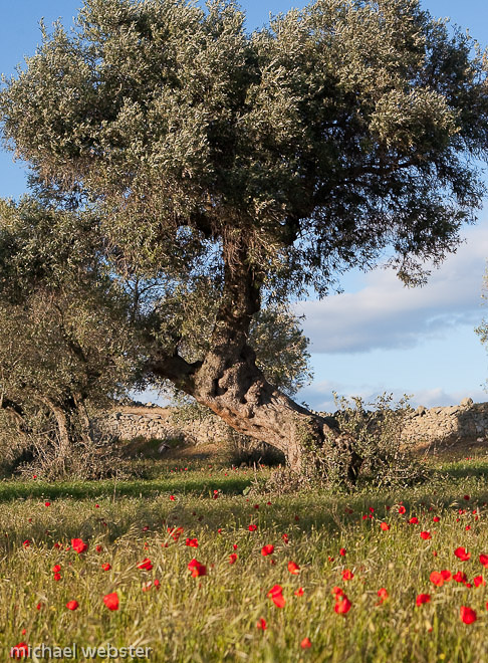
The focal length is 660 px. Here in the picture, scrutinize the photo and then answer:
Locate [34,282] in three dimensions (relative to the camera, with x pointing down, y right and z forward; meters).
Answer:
(-1.24, -5.32, 16.75)

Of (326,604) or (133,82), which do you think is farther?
(133,82)

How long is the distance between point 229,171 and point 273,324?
14635 mm

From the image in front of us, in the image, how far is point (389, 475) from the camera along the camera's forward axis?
52.3 ft

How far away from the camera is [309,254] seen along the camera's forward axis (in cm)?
1792

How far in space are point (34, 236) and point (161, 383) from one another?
7.17 m

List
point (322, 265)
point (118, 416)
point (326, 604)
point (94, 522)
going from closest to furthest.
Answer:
point (326, 604) < point (94, 522) < point (322, 265) < point (118, 416)

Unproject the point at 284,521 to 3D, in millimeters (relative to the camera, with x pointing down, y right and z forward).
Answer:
(2814, 601, 9750)

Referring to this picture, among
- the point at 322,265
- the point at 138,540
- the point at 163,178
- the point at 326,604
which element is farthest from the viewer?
the point at 322,265

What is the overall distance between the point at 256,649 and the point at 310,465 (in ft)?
41.4

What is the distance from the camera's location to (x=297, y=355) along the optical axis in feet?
96.0

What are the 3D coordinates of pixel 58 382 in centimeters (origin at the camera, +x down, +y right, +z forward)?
(171, -624, 2220)

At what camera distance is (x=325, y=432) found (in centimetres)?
1675

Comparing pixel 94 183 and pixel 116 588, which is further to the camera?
pixel 94 183

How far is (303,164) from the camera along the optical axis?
16172mm

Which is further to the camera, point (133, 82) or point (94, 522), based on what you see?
point (133, 82)

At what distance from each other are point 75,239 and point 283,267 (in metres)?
5.29

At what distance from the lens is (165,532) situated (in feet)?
25.7

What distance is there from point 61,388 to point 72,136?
10.4 metres

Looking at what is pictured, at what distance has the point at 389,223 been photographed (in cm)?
1867

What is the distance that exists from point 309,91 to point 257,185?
9.97 ft

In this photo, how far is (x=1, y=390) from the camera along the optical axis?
80.8 feet

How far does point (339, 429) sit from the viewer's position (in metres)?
17.1
